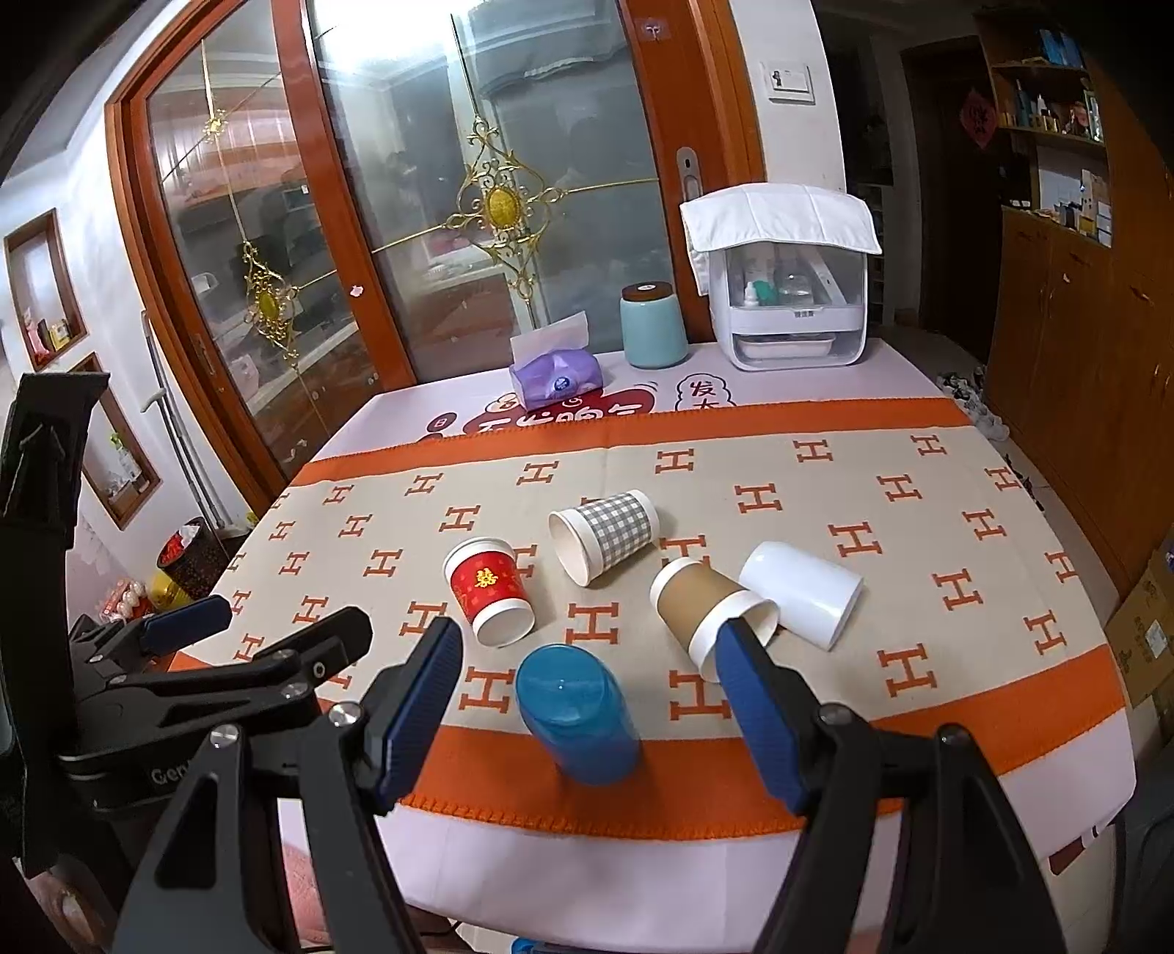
The purple tissue pack at (569, 372) — real length, in mm? 140
Estimate how far from the lens the purple tissue pack at (569, 372) is. Give it in mm. 688
What is the true 3D distance from the purple tissue pack at (569, 372) to the blue cup at (572, 707), in mm? 564
